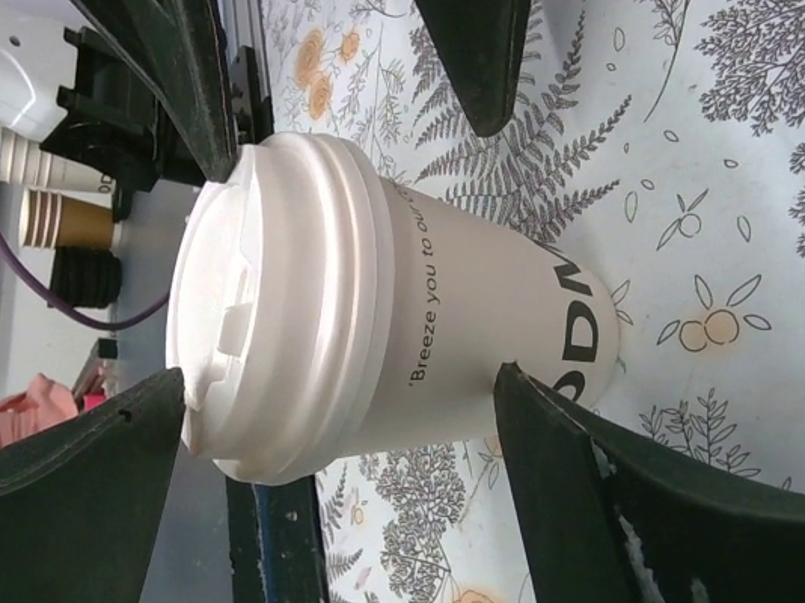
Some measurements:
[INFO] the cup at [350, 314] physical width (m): 0.079
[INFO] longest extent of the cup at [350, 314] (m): 0.113
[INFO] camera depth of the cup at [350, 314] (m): 0.116
